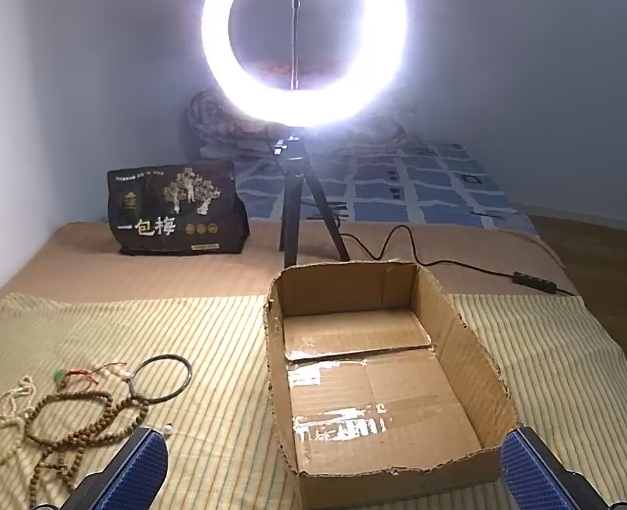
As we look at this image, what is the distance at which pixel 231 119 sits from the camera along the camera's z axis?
124.1 cm

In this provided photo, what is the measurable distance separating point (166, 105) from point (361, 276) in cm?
102.1

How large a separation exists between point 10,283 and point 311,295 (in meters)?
0.569

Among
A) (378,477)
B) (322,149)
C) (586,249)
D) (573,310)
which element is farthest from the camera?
(586,249)

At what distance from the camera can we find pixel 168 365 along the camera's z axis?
392 millimetres

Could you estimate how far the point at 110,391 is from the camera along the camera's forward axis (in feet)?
1.174

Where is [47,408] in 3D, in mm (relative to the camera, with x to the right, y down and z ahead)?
(-288, 149, 331)

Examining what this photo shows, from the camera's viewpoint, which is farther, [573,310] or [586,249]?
[586,249]

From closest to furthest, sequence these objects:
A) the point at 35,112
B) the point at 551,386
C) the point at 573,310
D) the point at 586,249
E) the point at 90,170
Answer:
the point at 551,386, the point at 573,310, the point at 35,112, the point at 90,170, the point at 586,249

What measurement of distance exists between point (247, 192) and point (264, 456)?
728mm

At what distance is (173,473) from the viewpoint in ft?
0.900

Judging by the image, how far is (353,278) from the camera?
0.448 meters

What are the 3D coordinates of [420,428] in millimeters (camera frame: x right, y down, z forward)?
(90, 144, 302)

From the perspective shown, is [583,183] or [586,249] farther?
[583,183]

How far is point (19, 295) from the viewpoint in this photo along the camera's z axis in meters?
0.529

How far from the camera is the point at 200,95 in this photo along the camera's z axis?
120.1 centimetres

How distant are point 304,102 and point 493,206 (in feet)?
1.937

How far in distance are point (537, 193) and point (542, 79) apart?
1.806 feet

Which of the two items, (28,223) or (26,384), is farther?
(28,223)

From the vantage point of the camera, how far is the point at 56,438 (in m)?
0.298

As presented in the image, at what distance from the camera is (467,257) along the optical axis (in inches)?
23.59

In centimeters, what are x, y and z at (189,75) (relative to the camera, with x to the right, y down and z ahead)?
(-44.2, -65.6, 128.1)

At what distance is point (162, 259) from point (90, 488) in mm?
586
